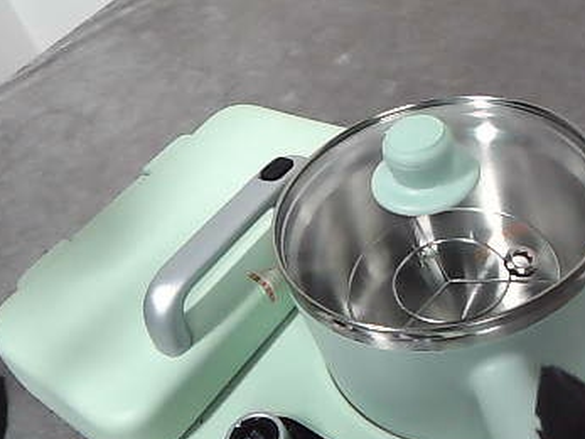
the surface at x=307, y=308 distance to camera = 0.343 m
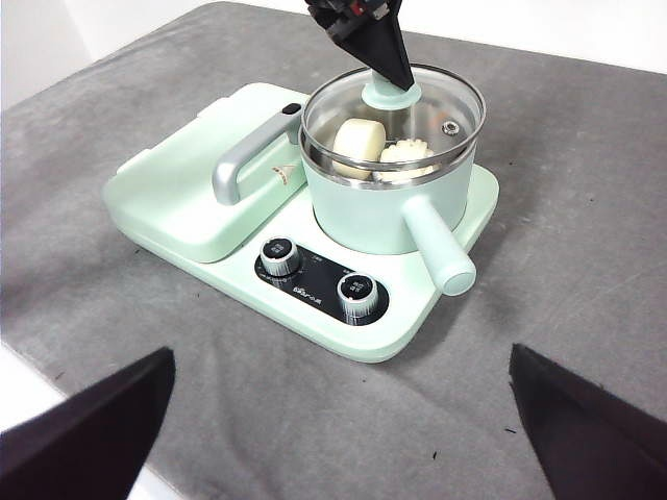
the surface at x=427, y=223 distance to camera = 0.365 m
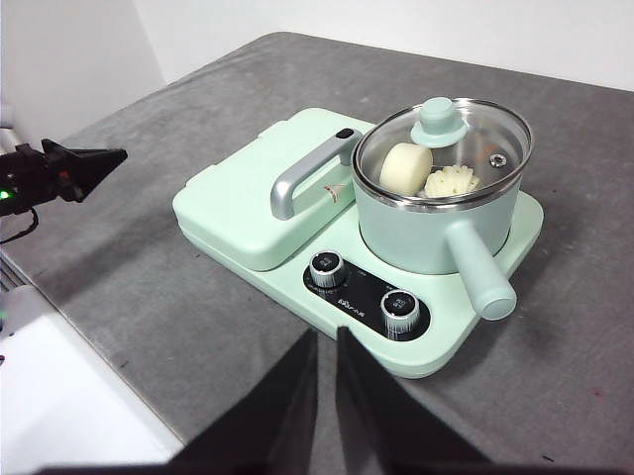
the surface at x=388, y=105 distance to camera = 0.777 m
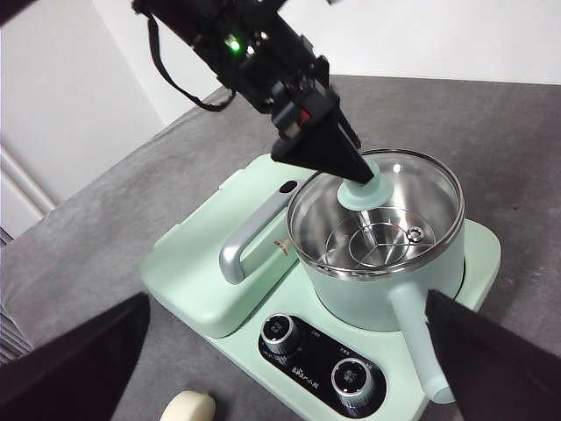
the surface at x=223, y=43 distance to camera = 0.256 m
